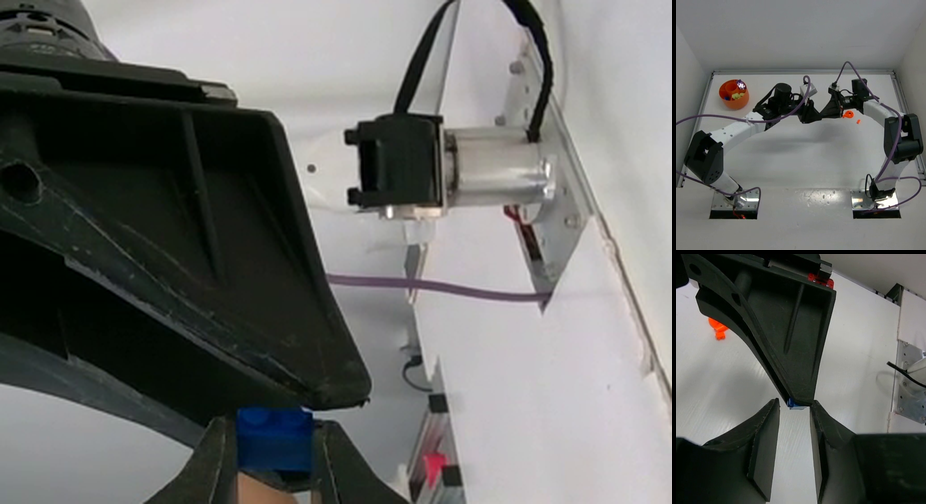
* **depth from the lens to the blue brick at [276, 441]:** 139 mm
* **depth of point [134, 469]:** 1690 mm
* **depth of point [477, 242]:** 816 mm
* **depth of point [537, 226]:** 618 mm
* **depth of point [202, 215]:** 159 mm
